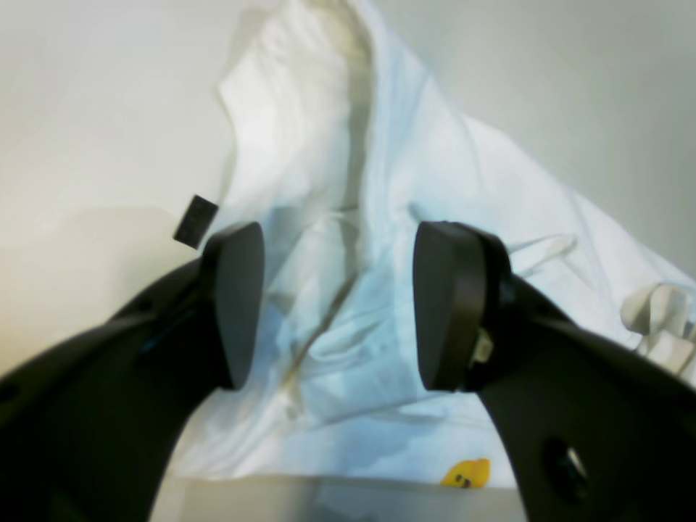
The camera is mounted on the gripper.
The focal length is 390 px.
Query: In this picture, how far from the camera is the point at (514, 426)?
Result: approximately 8.1 centimeters
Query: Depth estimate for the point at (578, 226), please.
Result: approximately 21.4 centimeters
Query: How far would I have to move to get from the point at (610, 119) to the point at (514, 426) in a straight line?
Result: approximately 20.5 centimeters
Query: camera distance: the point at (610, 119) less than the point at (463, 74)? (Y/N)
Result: N
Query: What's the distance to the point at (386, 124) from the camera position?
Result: approximately 14.1 centimeters
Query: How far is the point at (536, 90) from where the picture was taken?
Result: approximately 19.5 centimeters
